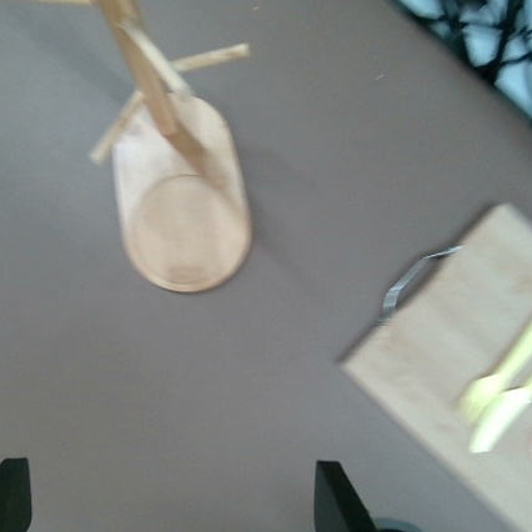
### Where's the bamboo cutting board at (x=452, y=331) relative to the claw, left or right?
right

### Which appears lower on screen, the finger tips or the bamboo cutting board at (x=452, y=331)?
the finger tips

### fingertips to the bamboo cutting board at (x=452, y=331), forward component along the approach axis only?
34.4 centimetres

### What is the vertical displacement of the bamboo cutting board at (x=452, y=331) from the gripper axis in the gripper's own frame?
up 0.4 centimetres

